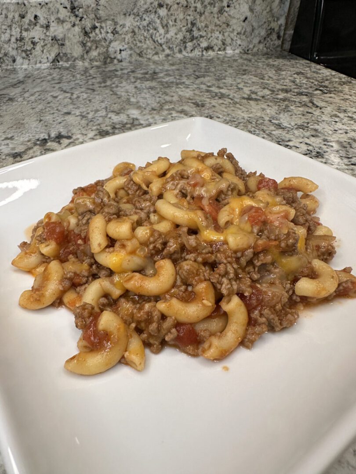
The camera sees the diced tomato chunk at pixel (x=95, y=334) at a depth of 27.4 centimetres.
